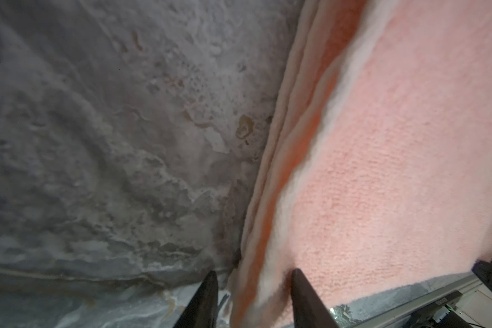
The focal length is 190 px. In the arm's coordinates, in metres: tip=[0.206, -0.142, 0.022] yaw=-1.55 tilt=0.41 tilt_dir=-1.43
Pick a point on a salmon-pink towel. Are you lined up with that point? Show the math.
Salmon-pink towel: pixel (391, 189)
Where the gripper would land: (252, 282)
Gap right in the image ≈ 0.071 m
Gap up in the image ≈ 0.040 m
Image right, in the arm's axes = (cos(yaw), sin(yaw)) = (cos(-1.55), sin(-1.55)) = (0.021, -1.000)
Image up, in the arm's axes = (-sin(yaw), cos(yaw)) = (1.000, 0.021)
Move = gap right × image right + gap up × image up = 0.071 × (0.021, -1.000) + 0.040 × (1.000, 0.021) = (0.041, -0.070) m
Target = tip + move = (0.206, -0.142) + (0.041, -0.070) = (0.247, -0.212) m
Distance to move = √(0.041² + (-0.070)²) = 0.081 m
Lined up (within 0.02 m)? 0.081 ≥ 0.02, so no
